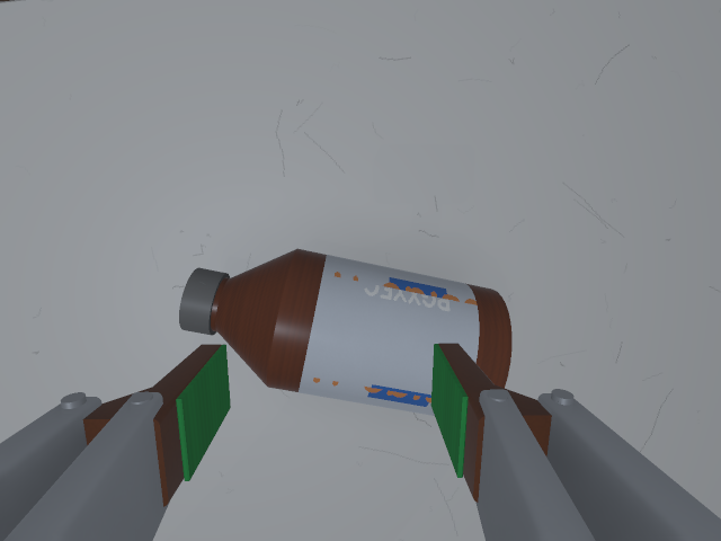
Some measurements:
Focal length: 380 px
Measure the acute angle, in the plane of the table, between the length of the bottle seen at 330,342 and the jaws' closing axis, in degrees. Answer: 12 degrees
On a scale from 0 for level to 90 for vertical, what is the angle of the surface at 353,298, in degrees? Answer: 34 degrees
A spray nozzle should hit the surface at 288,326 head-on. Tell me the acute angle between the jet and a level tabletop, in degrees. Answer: 85 degrees
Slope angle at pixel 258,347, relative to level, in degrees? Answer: 40 degrees
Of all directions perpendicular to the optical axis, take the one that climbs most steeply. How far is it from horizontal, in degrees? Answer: 6 degrees
